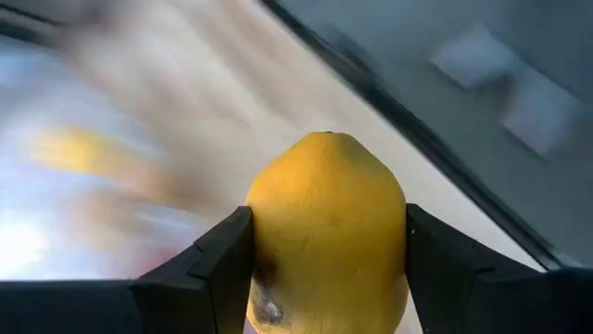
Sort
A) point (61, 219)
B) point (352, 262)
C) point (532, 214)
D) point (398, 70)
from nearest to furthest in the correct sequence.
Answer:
point (352, 262)
point (532, 214)
point (398, 70)
point (61, 219)

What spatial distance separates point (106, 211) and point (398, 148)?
384mm

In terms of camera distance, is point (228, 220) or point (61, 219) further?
point (61, 219)

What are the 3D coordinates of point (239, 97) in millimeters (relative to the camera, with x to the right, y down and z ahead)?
(-77, -94, 394)

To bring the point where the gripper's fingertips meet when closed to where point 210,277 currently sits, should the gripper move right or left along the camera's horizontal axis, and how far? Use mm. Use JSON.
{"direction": "left", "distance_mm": 28}

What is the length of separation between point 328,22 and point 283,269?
38.3 centimetres

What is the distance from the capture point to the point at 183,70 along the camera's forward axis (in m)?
0.42

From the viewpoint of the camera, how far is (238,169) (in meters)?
0.37

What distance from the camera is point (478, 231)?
0.31 meters

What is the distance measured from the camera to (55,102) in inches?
17.93

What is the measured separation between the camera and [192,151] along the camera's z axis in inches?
15.40

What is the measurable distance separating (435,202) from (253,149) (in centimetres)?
21.9

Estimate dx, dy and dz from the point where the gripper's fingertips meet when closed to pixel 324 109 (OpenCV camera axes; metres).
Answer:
(0.022, -0.092, 0.258)

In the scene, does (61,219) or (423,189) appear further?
(61,219)

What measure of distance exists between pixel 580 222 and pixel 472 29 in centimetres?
24.8

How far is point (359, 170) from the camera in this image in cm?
9.2

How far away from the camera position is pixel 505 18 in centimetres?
36.5

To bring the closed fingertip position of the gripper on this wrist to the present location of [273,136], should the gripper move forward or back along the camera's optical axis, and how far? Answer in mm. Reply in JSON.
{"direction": "forward", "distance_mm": 264}

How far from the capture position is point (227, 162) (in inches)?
14.90

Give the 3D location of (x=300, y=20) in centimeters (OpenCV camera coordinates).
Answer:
(0.3, -19.8, 39.8)

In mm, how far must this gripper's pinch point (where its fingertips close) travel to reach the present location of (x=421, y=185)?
251

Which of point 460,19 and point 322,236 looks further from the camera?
point 460,19

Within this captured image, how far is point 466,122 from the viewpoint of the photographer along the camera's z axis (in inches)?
13.67

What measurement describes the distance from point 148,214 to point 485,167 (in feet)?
1.34

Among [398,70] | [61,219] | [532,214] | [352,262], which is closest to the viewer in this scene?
[352,262]

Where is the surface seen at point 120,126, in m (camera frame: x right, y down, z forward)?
(-0.251, -0.061, 0.422)

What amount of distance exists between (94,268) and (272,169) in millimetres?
403
